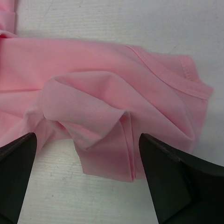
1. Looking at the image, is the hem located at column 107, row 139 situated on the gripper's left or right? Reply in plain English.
The hem located at column 107, row 139 is positioned to the gripper's right.
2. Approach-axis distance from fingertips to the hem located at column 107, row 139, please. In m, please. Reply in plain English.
For the fingertips to be even with the hem located at column 107, row 139, the arm must advance 0.007 meters.
